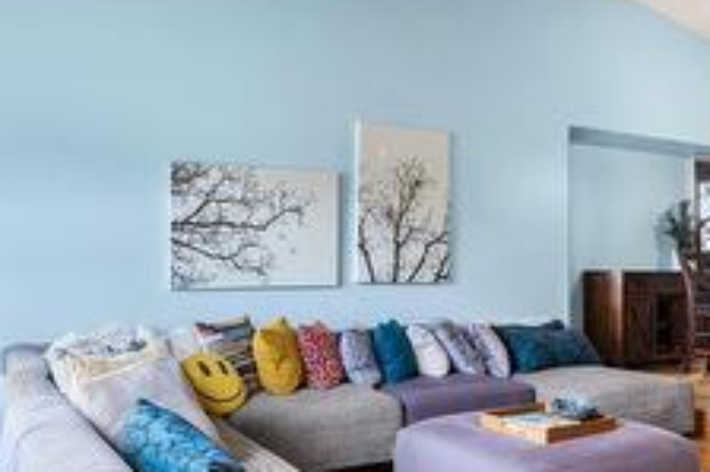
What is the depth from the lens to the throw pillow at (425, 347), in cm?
446.3
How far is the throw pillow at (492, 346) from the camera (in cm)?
464.8
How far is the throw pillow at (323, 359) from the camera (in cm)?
415.2
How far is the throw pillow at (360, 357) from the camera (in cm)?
424.6
